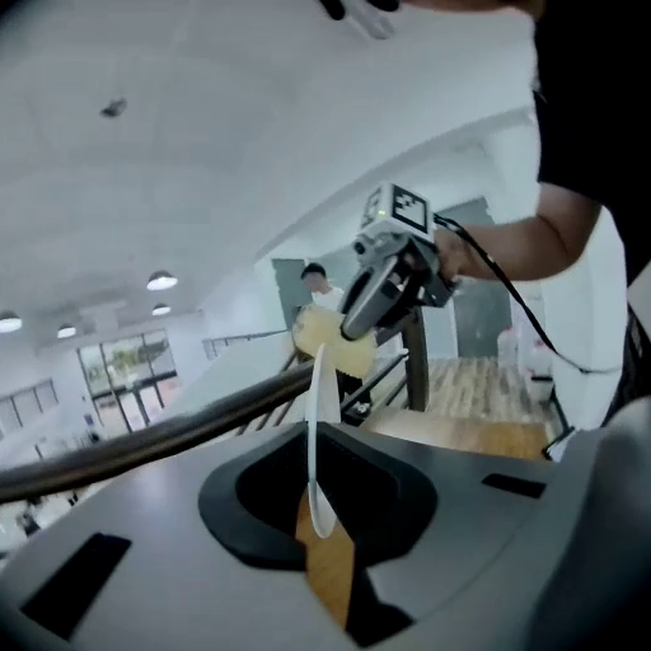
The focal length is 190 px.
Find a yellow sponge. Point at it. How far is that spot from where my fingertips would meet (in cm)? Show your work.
Where the fingertips would meet: at (324, 416), depth ≈ 11.0 cm
Yellow sponge: at (315, 326), depth ≈ 19.9 cm
Forward = object depth - fingertip depth = 19.9 - 11.0 = 8.9 cm
Right of the fingertips ≈ -0.3 cm
Down from the fingertips ≈ -5.5 cm
Distance = sqrt(forward^2 + right^2 + down^2) = sqrt(8.9^2 + (-0.3)^2 + (-5.5)^2) = 10.5 cm
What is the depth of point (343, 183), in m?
1.477
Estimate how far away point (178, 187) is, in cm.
225.4
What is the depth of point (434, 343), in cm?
299.6
